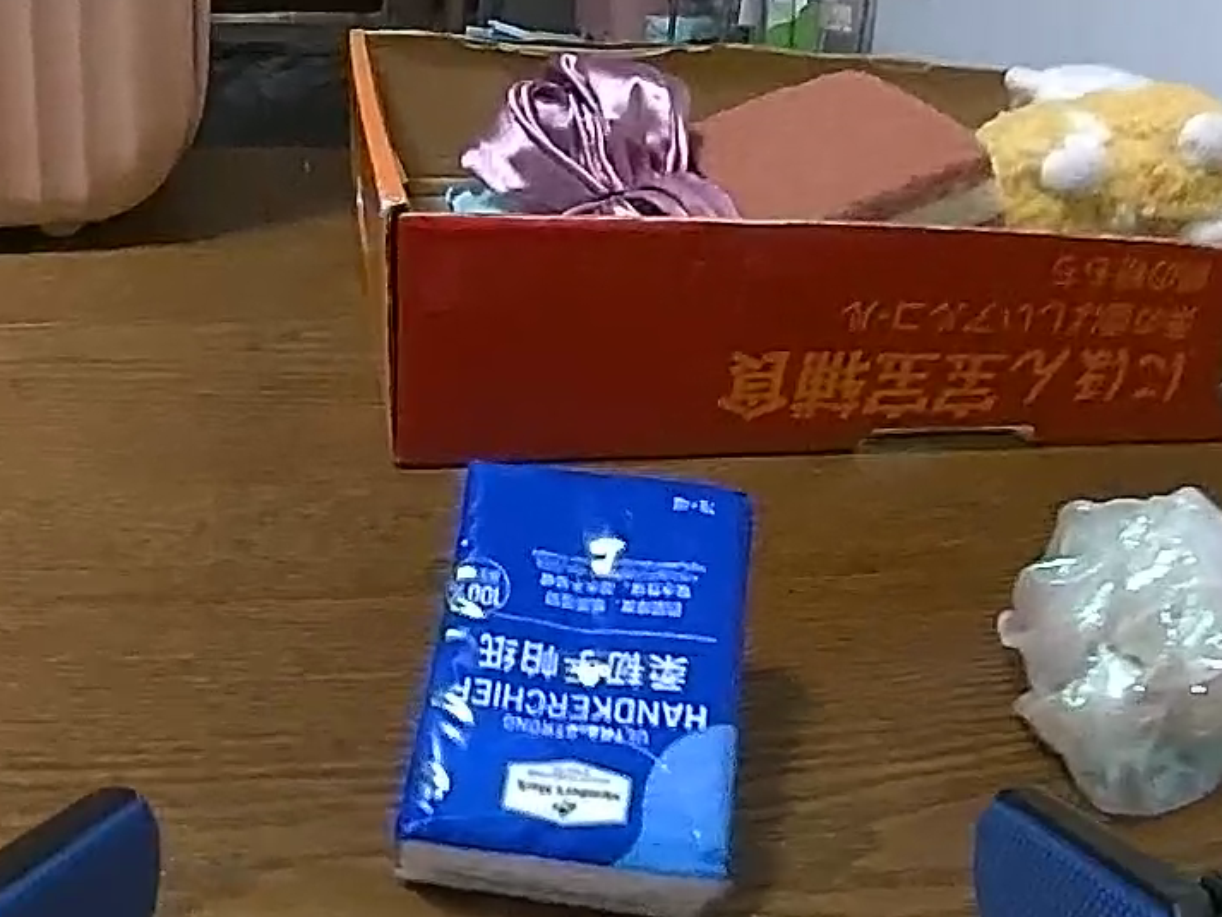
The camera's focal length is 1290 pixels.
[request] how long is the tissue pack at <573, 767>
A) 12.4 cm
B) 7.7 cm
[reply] B) 7.7 cm
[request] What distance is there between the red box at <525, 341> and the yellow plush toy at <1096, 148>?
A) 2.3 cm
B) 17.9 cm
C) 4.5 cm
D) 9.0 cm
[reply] B) 17.9 cm
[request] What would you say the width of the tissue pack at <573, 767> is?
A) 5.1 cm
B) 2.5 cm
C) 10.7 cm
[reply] A) 5.1 cm
